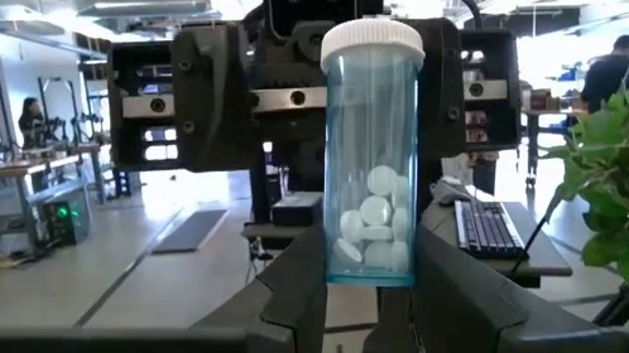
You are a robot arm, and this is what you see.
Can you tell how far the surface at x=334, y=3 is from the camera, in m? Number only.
0.20
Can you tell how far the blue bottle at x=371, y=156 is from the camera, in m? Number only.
0.10
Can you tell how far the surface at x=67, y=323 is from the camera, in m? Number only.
2.75
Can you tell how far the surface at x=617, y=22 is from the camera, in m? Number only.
4.60
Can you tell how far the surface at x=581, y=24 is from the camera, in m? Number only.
4.69
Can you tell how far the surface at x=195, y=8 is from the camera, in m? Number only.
5.31
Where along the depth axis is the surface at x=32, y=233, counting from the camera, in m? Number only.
4.20
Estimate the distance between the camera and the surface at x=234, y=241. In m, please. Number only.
4.22
